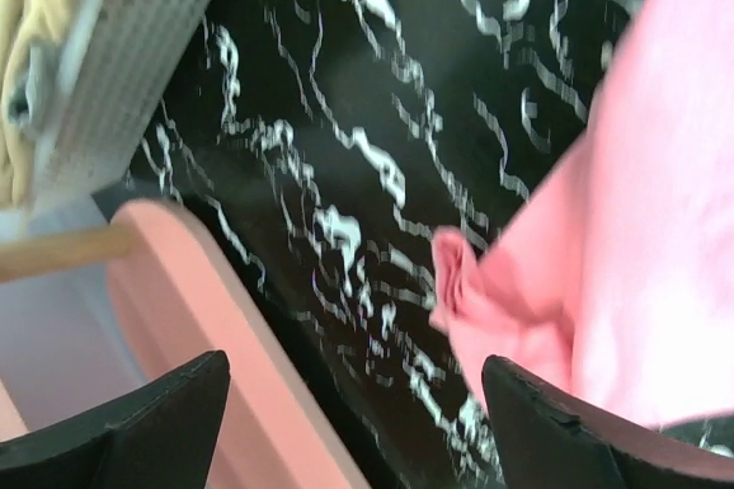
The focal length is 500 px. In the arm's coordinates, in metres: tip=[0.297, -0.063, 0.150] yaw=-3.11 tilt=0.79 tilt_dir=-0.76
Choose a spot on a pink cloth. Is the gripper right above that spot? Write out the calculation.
Pink cloth: pixel (620, 288)
Spot straight below the gripper: (513, 267)
Error right in the picture ≈ 0.052 m
Error up in the picture ≈ 0.001 m
Picture right, in the arm's axes = (cos(yaw), sin(yaw)) = (cos(-3.11), sin(-3.11)) = (-1.000, -0.032)
Picture up, in the arm's axes = (-sin(yaw), cos(yaw)) = (0.032, -1.000)
Move = error right × picture right + error up × picture up = 0.052 × (-1.000, -0.032) + 0.001 × (0.032, -1.000) = (-0.052, -0.003) m
New position = tip + move = (0.297, -0.063) + (-0.052, -0.003) = (0.245, -0.066) m
Length of the move = √((-0.052)² + (-0.003)²) = 0.052 m
Lined up (within 0.02 m)? 0.052 ≥ 0.02, so no
